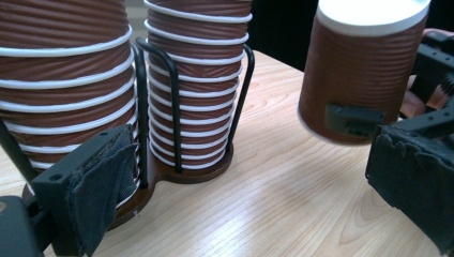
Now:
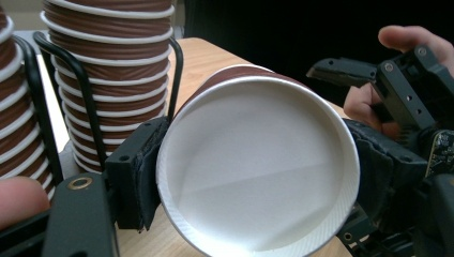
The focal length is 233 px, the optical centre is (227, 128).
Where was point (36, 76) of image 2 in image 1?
[143, 70]
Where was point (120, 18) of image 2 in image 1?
[210, 22]
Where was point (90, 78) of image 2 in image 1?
[179, 75]
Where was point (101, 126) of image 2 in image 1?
[181, 119]
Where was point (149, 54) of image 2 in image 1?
[228, 54]
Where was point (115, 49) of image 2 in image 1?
[202, 50]
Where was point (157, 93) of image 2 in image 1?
[230, 92]
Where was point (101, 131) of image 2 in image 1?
[180, 123]
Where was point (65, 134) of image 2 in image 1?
hidden
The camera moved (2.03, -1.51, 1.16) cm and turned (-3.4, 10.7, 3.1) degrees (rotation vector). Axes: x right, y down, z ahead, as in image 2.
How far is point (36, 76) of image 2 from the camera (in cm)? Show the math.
Match in image 1: (143, 70)
Lens distortion: small
Without the rotation = (143, 70) rotated by (3.4, -10.7, -3.1) degrees = (84, 55)
Disparity in x = 84 - 36 = 48 px
Pixels from centre = 84 - 227 = -143 px
Depth = (focal length * move right - pixels from centre * move ahead) / disparity = (233 * 2.03 - (-143) * 1.16) / 48 = (472.99 - (-165.88)) / 48 = 638.87 / 48 = 13.3 cm
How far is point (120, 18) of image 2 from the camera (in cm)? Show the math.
Match in image 1: (210, 22)
Lens distortion: small
Without the rotation = (210, 22) rotated by (3.4, -10.7, -3.1) degrees = (157, 3)
Disparity in x = 157 - 120 = 37 px
Pixels from centre = 157 - 227 = -70 px
Depth = (focal length * move right - pixels from centre * move ahead) / disparity = (233 * 2.03 - (-70) * 1.16) / 37 = (472.99 - (-81.2)) / 37 = 554.19 / 37 = 15.0 cm
